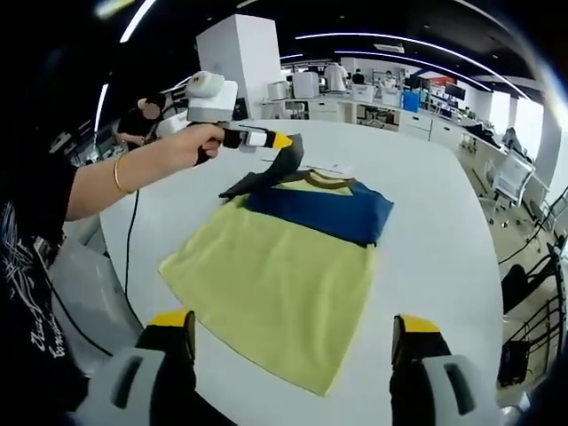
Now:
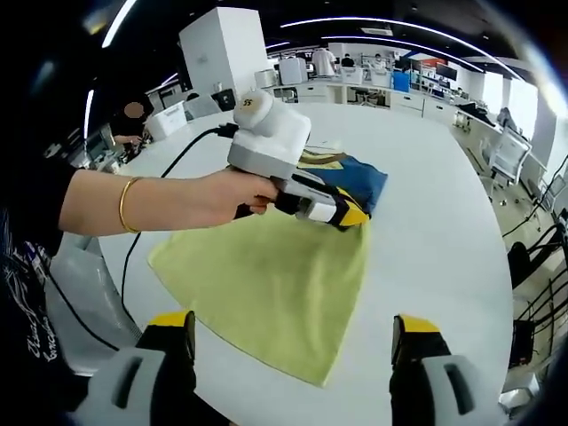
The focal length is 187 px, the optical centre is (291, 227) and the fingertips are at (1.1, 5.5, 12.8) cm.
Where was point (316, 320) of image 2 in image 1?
[321, 334]
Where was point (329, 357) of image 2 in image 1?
[332, 368]
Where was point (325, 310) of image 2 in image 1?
[329, 325]
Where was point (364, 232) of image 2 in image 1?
[369, 259]
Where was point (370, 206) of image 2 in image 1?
[375, 234]
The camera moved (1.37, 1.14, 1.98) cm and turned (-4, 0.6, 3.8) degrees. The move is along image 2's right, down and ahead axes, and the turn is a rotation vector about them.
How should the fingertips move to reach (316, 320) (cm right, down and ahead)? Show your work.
Match in image 1: (321, 334)
Lens distortion: too large to triangulate
Depth by eye ≈ 19.4 cm
Right of the camera ≈ 2.8 cm
Down from the camera ≈ 10.6 cm
Offset = (right, down, depth) - fingertips = (2.8, 10.6, 19.4) - (1.1, 5.5, 12.8) = (1.7, 5.1, 6.6) cm
Between the fingers? no
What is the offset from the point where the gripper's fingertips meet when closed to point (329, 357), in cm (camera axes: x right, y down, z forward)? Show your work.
Match in image 1: (332, 368)
Lens distortion: too large to triangulate
Depth by eye ≈ 16.3 cm
Right of the camera ≈ 4.1 cm
Down from the camera ≈ 13.8 cm
Offset = (right, down, depth) - fingertips = (4.1, 13.8, 16.3) - (1.1, 5.5, 12.8) = (3.0, 8.3, 3.5) cm
Between the fingers? no
